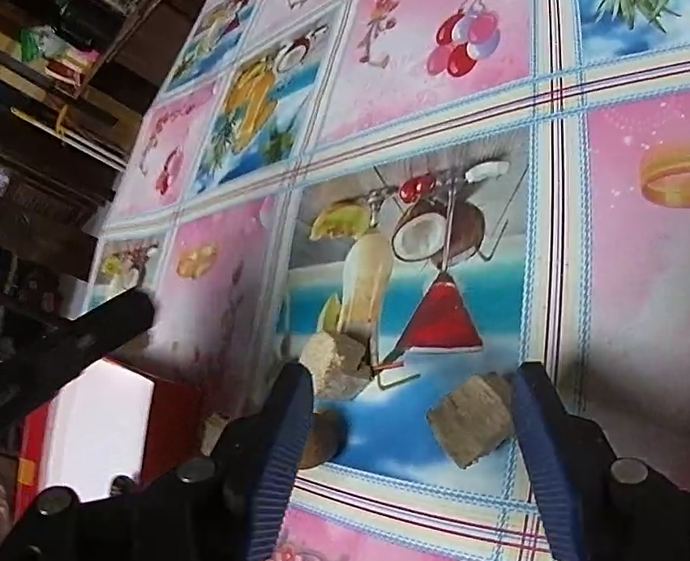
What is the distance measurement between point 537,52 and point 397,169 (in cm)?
7.7

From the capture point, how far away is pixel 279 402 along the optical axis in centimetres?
10.8

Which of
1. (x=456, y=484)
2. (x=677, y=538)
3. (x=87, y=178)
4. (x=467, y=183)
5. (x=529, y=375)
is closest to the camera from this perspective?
(x=677, y=538)

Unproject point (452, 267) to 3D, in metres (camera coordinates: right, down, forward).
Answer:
(0.037, -0.004, 0.172)

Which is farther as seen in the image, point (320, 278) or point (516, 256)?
point (320, 278)

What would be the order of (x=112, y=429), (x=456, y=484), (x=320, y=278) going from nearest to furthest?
1. (x=456, y=484)
2. (x=320, y=278)
3. (x=112, y=429)

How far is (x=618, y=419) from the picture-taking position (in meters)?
0.116

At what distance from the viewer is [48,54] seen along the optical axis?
158.9cm

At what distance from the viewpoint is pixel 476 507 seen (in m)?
0.136

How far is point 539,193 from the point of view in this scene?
155 millimetres

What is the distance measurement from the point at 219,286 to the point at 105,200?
12.421 ft

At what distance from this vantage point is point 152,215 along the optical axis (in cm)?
40.2

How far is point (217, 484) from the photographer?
82 millimetres

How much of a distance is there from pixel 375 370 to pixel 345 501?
51 mm

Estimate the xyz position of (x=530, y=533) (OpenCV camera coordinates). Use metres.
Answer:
(0.050, 0.073, 0.122)

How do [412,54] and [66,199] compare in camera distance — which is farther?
[66,199]

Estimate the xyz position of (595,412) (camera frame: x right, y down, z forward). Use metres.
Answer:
(0.067, 0.037, 0.121)

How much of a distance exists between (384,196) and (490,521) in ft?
0.439

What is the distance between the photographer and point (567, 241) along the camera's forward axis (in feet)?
0.468

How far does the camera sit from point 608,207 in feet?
0.445

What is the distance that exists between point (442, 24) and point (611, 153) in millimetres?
126

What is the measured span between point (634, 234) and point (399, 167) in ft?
0.348

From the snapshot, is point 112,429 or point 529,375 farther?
point 112,429
